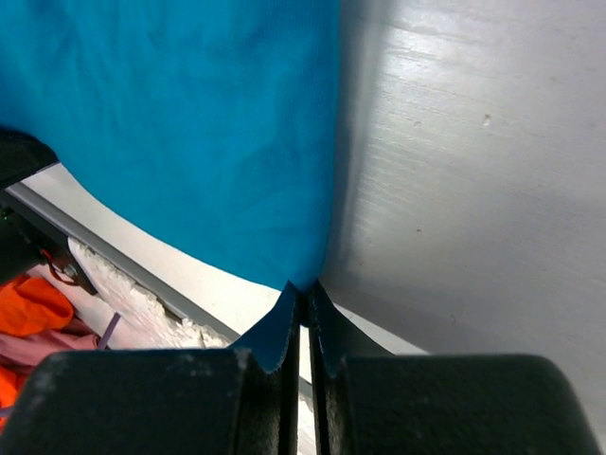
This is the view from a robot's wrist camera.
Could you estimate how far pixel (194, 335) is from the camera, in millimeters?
approximately 253 millimeters
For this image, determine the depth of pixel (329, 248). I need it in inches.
approximately 5 inches
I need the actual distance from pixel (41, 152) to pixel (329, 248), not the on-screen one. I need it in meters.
approximately 0.19 meters
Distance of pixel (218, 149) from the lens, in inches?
approximately 5 inches
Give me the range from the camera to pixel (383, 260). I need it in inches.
approximately 5 inches
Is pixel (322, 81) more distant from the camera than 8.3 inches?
no
